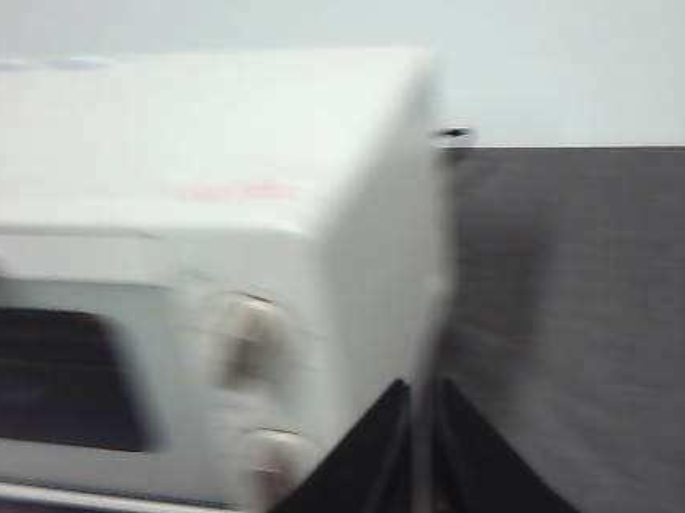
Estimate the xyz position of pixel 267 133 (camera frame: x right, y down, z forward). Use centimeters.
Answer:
(-3.4, -5.6, 33.3)

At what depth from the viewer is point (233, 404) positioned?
0.321 m

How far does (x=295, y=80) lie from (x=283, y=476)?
0.200 metres

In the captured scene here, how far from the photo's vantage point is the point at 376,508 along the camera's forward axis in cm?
8.3

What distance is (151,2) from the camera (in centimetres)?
75.2

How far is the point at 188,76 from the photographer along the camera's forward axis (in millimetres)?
419

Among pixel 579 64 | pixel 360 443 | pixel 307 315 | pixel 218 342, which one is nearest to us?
pixel 360 443

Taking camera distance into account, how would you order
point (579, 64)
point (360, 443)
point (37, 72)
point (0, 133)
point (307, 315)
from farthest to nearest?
point (579, 64)
point (37, 72)
point (0, 133)
point (307, 315)
point (360, 443)

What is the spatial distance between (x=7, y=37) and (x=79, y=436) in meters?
0.602

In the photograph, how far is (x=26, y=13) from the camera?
0.803 metres

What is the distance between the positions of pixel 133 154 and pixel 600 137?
1.631ft

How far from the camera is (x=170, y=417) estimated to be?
345 millimetres

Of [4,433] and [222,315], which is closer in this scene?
[222,315]

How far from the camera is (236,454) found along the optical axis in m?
0.340

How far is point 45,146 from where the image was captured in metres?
0.360

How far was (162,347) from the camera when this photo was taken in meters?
0.317

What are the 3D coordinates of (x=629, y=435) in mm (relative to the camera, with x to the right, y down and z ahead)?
(164, 103, 405)

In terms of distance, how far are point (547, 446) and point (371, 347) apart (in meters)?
0.145

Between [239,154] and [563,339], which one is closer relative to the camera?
[239,154]

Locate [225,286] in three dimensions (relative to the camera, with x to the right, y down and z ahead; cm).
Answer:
(-4.4, 1.1, 28.3)

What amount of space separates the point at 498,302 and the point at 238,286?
28.7cm

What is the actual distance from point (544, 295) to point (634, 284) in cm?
6.6
